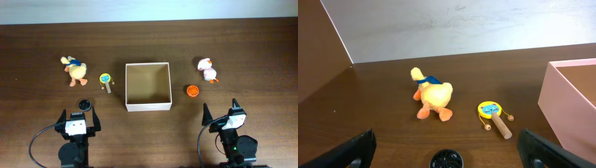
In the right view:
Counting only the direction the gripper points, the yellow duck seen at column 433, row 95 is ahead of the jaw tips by 218 millimeters.
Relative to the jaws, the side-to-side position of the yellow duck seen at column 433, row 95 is 32 millimeters left.
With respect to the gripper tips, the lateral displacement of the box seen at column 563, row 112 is 186 millimeters right.
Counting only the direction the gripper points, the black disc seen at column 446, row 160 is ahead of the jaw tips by 87 millimeters.
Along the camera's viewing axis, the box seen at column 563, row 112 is 240 millimeters out.
